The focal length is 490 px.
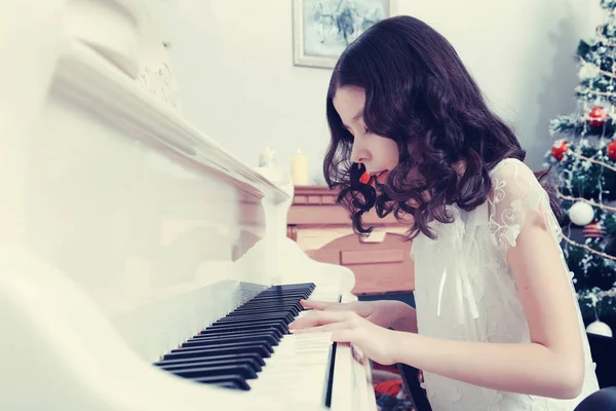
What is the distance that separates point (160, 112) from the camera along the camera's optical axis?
1.63ft

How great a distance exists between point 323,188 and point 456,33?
4.97ft

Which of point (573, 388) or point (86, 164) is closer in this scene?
point (86, 164)

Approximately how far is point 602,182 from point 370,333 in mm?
2211

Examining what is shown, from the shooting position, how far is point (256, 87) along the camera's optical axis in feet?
8.30

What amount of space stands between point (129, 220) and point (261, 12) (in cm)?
225

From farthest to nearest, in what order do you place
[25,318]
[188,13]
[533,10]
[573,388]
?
[533,10], [188,13], [573,388], [25,318]

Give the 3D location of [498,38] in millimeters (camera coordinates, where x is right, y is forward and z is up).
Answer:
(1147, 2980, 1005)

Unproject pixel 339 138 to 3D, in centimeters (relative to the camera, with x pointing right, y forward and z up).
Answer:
(7, 116, 16)

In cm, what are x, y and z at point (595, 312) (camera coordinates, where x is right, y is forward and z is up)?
(136, 234, -51)

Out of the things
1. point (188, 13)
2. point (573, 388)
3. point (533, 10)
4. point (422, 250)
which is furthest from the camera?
point (533, 10)

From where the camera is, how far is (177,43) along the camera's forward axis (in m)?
2.41

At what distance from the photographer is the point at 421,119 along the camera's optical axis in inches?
37.0

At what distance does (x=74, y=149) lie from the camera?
41cm

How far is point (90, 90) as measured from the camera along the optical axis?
0.39 metres

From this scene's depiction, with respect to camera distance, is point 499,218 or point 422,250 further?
point 422,250

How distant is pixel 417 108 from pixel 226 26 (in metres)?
1.82

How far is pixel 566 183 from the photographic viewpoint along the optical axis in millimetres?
2467

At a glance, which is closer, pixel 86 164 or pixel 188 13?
pixel 86 164

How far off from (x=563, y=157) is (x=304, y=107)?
1.34m

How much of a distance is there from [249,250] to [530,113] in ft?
8.23

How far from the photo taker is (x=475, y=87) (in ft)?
3.29

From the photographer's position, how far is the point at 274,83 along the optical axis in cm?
256
